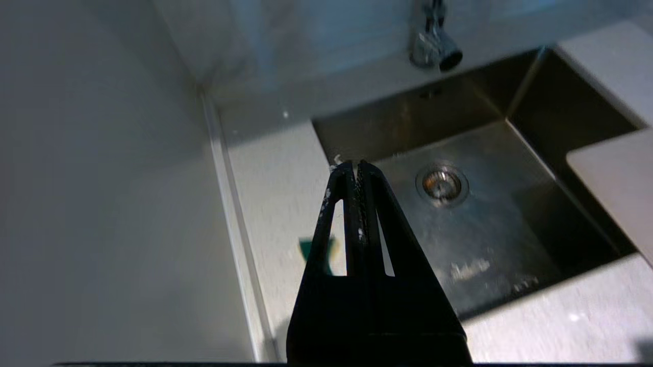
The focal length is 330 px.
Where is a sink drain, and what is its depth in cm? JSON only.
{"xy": [441, 182], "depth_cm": 72.2}
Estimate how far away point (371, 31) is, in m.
0.646
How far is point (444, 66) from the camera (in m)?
0.588
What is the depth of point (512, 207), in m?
0.678
